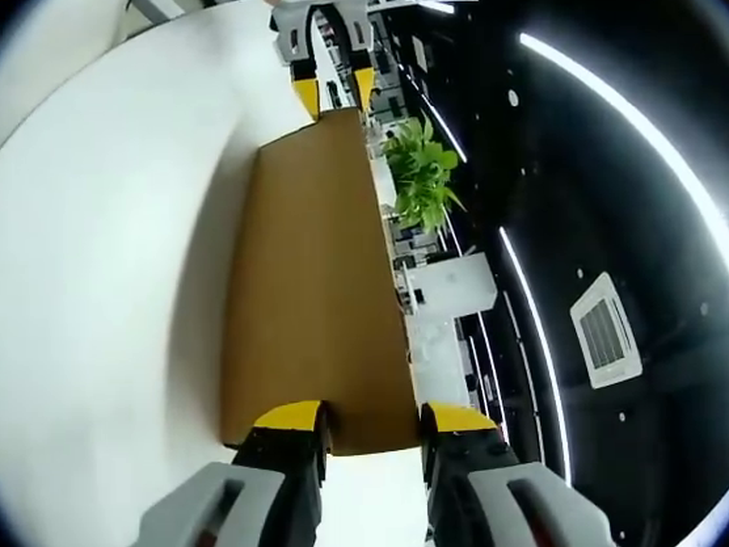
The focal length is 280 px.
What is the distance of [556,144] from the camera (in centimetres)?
209.9

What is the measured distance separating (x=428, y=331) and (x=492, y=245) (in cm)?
418.5

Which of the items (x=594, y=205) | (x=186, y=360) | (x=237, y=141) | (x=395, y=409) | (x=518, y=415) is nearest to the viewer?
(x=395, y=409)

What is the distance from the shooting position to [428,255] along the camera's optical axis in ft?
17.19

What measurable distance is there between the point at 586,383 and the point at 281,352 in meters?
3.59

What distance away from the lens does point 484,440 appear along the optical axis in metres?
0.07

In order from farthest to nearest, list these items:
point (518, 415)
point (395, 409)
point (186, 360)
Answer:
point (518, 415) > point (186, 360) > point (395, 409)

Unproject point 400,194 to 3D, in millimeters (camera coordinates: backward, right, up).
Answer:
(-793, 107, 234)

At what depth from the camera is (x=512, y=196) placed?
11.336 ft

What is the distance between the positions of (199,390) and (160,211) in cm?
11.1

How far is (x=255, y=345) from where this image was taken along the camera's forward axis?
0.487ft

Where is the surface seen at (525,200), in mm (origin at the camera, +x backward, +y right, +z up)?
(-3149, 2140, 990)

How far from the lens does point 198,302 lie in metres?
0.15

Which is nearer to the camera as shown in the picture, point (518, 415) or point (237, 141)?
point (237, 141)

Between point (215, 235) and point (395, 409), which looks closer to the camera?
point (395, 409)

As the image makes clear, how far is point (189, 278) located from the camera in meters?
0.15

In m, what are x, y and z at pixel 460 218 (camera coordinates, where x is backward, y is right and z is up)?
(-5.016, 1.849, 1.062)

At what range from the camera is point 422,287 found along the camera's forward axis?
5.05 metres

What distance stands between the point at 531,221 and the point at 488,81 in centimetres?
203.4

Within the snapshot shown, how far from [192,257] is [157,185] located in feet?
0.18

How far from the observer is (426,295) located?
5.07 metres

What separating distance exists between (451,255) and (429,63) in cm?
394.6

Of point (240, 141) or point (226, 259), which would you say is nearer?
point (226, 259)
